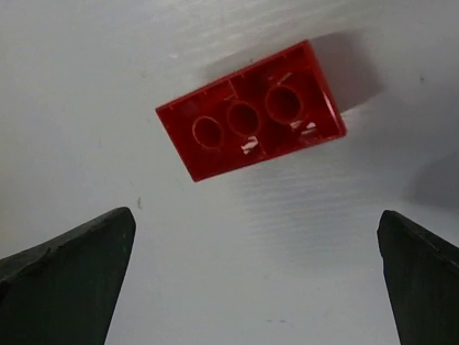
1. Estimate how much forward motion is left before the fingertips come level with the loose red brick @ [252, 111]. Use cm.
2.9 cm
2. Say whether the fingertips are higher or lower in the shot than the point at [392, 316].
Higher
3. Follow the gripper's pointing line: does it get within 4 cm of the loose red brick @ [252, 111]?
Yes
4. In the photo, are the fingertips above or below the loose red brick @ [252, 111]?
Below
